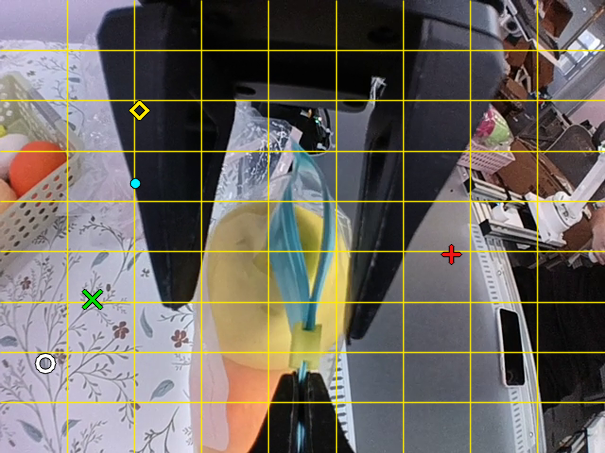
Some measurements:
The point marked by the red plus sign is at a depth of 531 mm.
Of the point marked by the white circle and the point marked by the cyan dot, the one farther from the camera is the point marked by the white circle.
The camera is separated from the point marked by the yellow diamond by 62 mm.
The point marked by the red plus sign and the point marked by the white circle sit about 610 mm from each other.
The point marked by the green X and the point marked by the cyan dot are 295 mm apart.
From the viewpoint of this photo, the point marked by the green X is 284 mm away.
